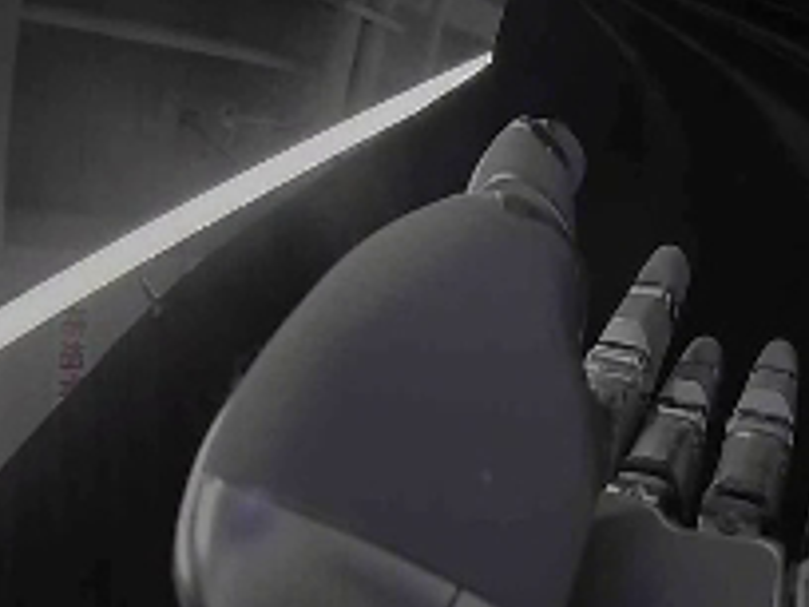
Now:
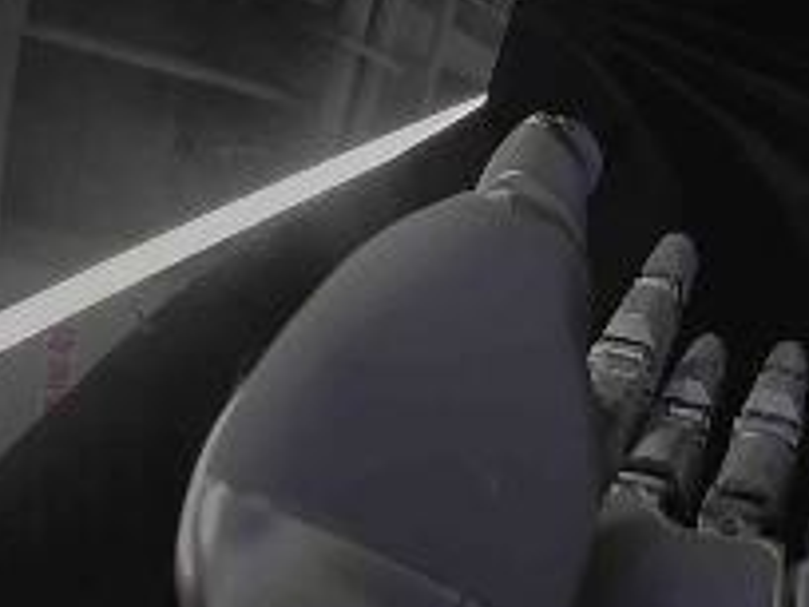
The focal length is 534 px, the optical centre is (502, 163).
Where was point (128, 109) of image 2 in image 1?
[131, 85]
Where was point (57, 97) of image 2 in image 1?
[58, 79]
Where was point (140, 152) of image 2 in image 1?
[145, 128]
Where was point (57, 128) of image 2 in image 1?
[60, 111]
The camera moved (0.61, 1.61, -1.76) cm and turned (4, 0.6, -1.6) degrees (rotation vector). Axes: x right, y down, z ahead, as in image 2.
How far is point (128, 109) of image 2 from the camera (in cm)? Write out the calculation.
Same point in image 1: (131, 85)
Lens distortion: too large to triangulate
Depth by eye ≈ 209.9 cm
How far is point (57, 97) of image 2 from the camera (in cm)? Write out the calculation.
Same point in image 1: (58, 79)
Lens distortion: too large to triangulate
Depth by eye ≈ 181.2 cm
